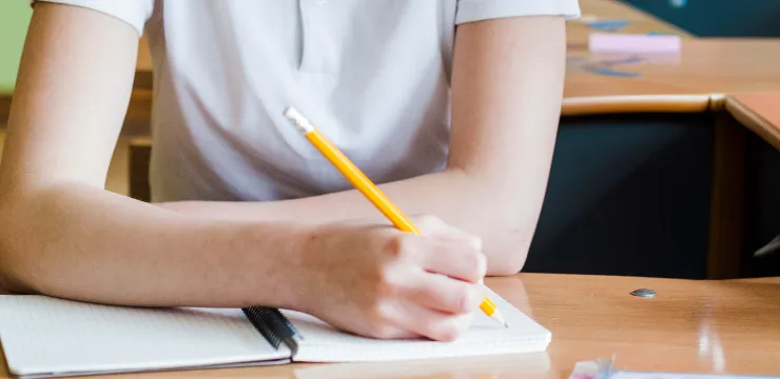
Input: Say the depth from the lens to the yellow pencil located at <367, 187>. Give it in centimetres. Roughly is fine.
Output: ~89 cm
